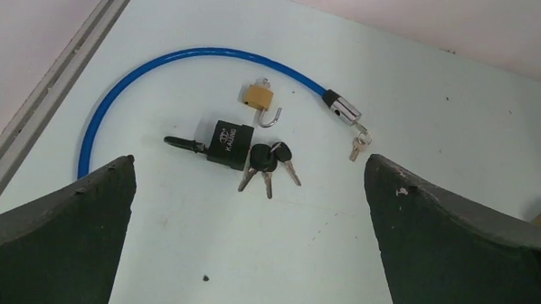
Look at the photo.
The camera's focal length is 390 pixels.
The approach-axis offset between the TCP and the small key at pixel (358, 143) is 242 millimetres.
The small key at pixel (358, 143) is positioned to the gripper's right.
